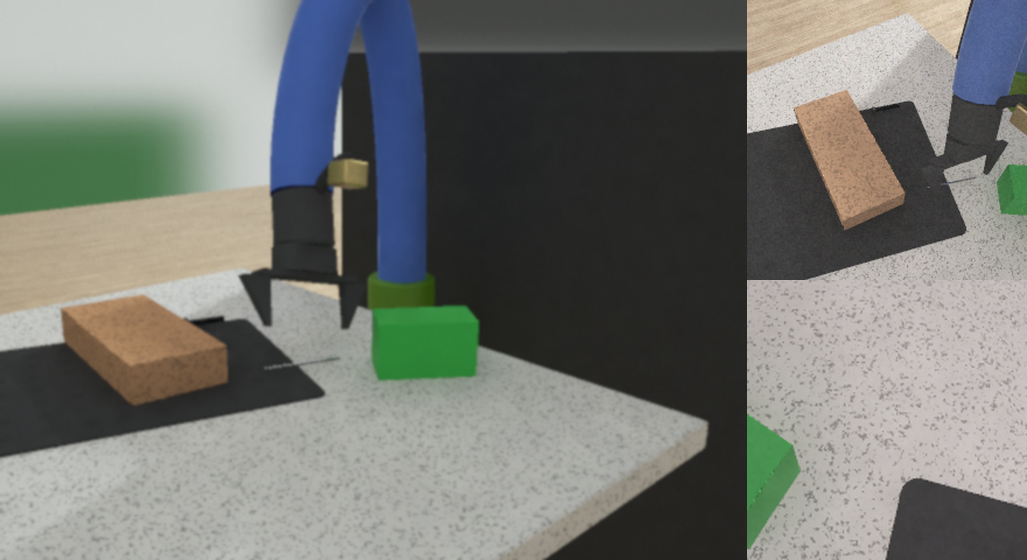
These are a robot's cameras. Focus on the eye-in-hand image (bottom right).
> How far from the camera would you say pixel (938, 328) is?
233 millimeters
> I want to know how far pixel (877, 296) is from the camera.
232 millimeters
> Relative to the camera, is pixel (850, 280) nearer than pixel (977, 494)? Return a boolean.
False
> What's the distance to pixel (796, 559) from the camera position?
163 millimeters
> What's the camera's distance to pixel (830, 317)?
218 millimeters
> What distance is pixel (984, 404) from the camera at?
219 millimeters
